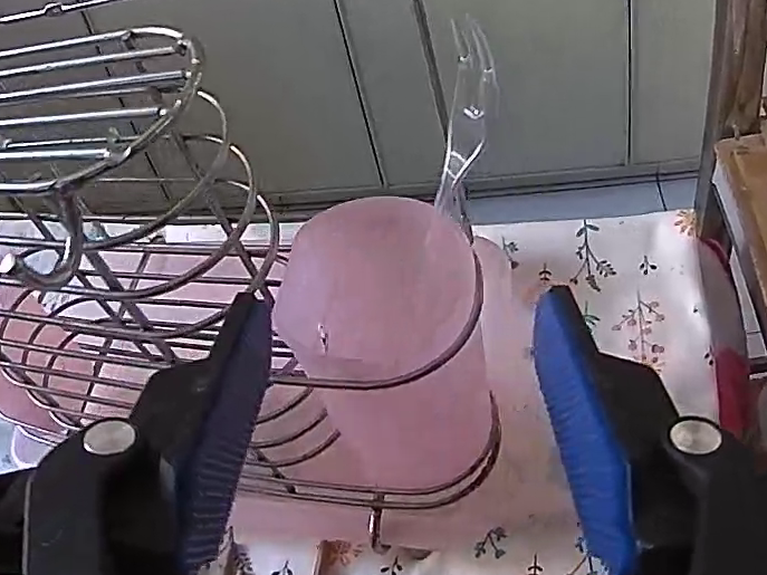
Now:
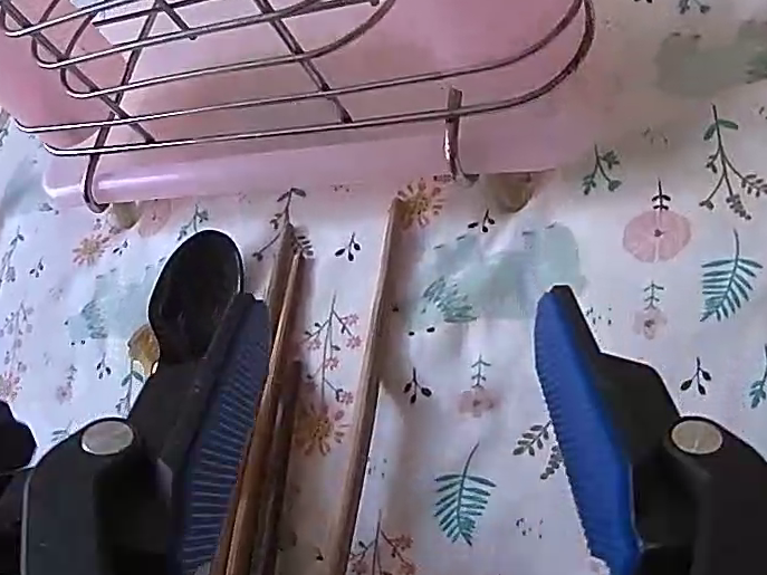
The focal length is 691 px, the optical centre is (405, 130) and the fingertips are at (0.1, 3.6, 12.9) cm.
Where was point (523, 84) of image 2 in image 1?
[435, 499]
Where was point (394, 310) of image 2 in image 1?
out of view
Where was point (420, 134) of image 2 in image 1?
[349, 511]
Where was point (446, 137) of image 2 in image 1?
[370, 519]
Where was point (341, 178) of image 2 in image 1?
[281, 526]
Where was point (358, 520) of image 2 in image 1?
out of view
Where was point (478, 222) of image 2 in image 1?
[389, 567]
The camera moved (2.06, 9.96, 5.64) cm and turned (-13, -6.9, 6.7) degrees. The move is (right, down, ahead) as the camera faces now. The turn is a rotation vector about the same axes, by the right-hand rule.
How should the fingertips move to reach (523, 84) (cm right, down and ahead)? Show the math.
Match in image 1: (435, 499)
Lens distortion: too large to triangulate
Depth by eye ~ 21.8 cm
Right of the camera = (x - centre x) * depth / focal length = (523 - 405) * 21.8 / 691 = 3.7 cm
Down from the camera = (y - centre y) * depth / focal length = (84 - 130) * 21.8 / 691 = -1.5 cm
Offset = (right, down, depth) - fingertips = (3.7, -1.5, 21.8) - (0.1, 3.6, 12.9) = (3.6, -5.1, 8.9) cm
Would closing now pinch that exact spot? no
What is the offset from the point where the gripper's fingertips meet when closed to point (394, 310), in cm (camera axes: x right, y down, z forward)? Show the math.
Match in image 1: out of view, so can't triangulate
Depth by eye ~ 23.7 cm
Right of the camera = (x - centre x) * depth / focal length = (394 - 405) * 23.7 / 691 = -0.4 cm
Down from the camera = (y - centre y) * depth / focal length = (310 - 130) * 23.7 / 691 = 6.2 cm
Offset = (right, down, depth) - fingertips = (-0.4, 6.2, 23.7) - (0.1, 3.6, 12.9) = (-0.5, 2.6, 10.8) cm
Would closing now pinch that exact spot? no
